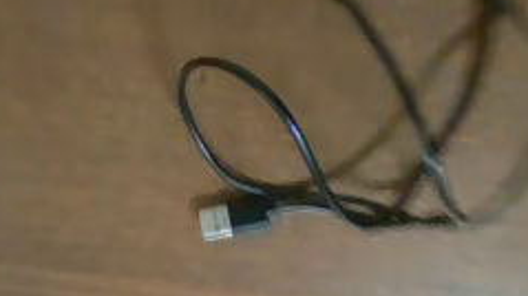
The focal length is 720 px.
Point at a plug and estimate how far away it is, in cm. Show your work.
Position in the image: (233, 219)
Endpoints: (202, 225), (273, 207)
Size in the image = √((273 − 202)² + (225 − 207)²) = 73 px
Real size ≈ 3.0 cm
Depth = focal length × real size / size in the image = 720 × 3.0 / 73 = 29.6 cm
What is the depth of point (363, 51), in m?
0.281
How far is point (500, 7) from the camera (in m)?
0.274
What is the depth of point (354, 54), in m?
0.281
